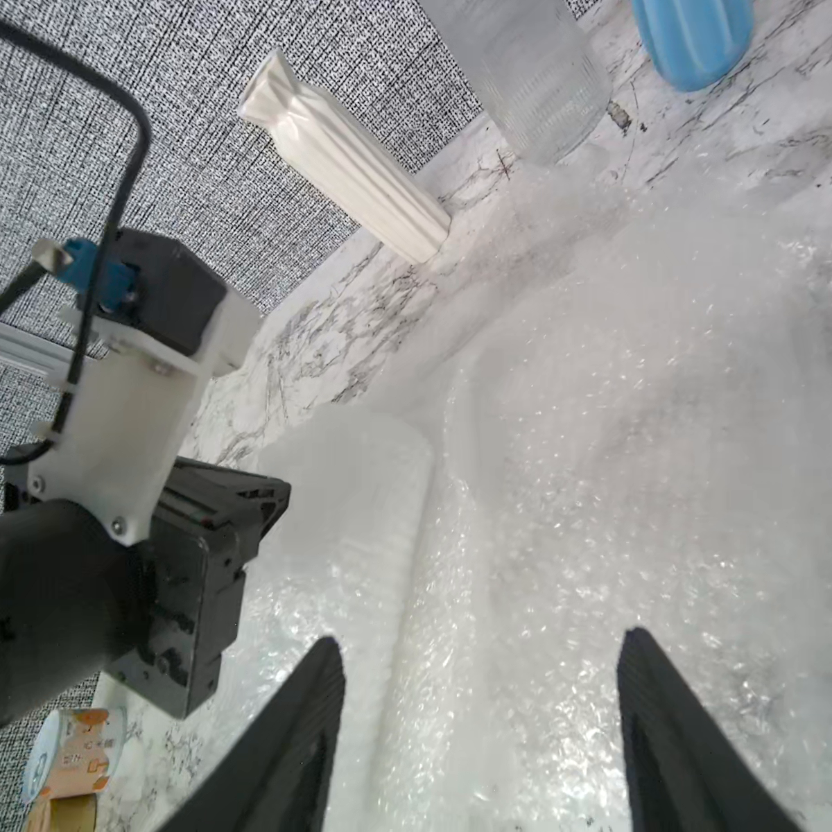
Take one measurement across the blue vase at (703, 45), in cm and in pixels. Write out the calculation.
True span: about 6.0 cm
Endpoints: (645, 45), (747, 45)
Span in the image = 747 - 645 = 102 px
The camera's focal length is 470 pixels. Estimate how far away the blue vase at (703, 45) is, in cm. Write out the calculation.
Depth = focal length * true span / span in the image = 470 * 6.0 / 102 = 27.6 cm
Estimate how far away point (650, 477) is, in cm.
23.9
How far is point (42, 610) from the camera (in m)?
0.129
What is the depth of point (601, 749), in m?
0.209
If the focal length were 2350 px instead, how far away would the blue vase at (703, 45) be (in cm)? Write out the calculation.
Depth = focal length * true span / span in the image = 2350 * 6.0 / 102 = 138.2 cm
